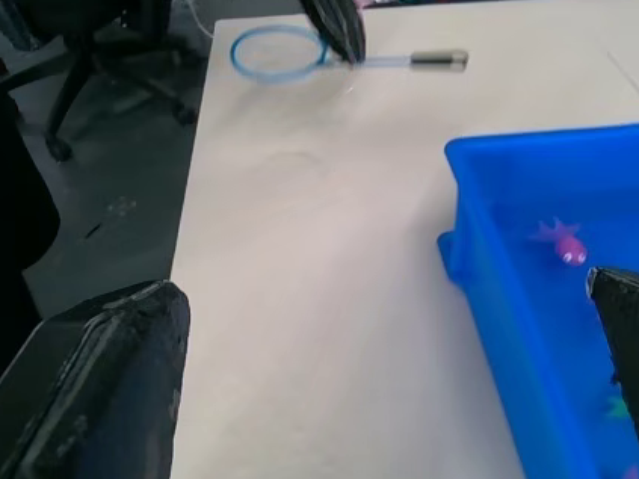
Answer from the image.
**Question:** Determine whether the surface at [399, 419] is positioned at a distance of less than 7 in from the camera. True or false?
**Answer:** False.

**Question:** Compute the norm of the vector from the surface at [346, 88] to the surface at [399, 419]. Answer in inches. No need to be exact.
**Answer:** From the surface at [346, 88] to the surface at [399, 419] it is 12 in.

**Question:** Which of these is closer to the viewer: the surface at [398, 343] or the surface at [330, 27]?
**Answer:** For the surface at [398, 343] versus the surface at [330, 27], closer to the camera is the surface at [398, 343].

